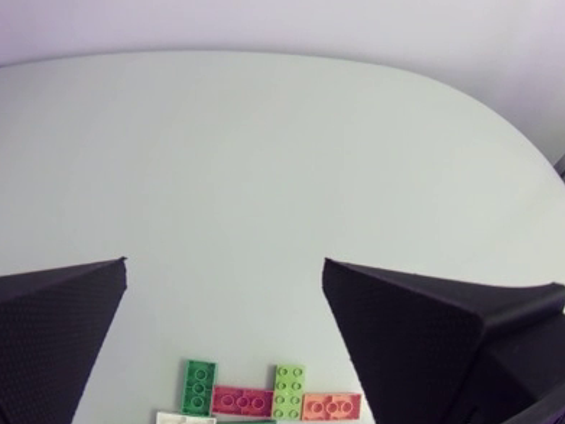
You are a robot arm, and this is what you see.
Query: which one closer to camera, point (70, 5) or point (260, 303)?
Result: Point (260, 303).
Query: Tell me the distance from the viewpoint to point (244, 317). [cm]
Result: Approximately 36.6 cm.
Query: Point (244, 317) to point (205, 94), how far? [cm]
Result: Approximately 37.5 cm.
